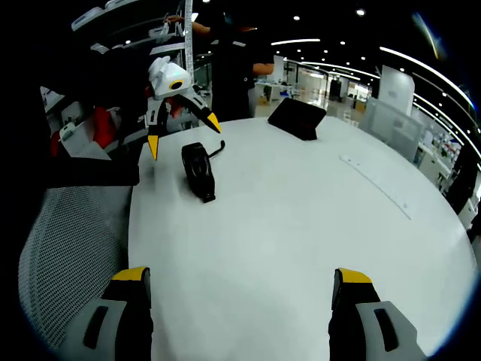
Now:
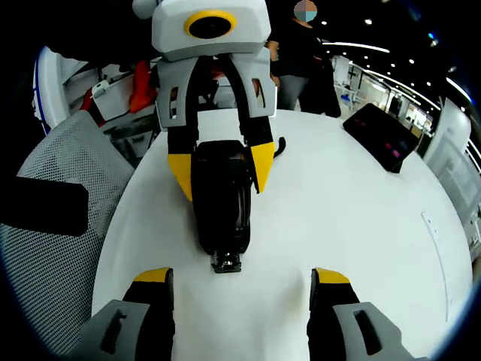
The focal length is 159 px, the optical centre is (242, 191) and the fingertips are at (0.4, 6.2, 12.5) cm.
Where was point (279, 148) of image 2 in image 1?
[221, 147]
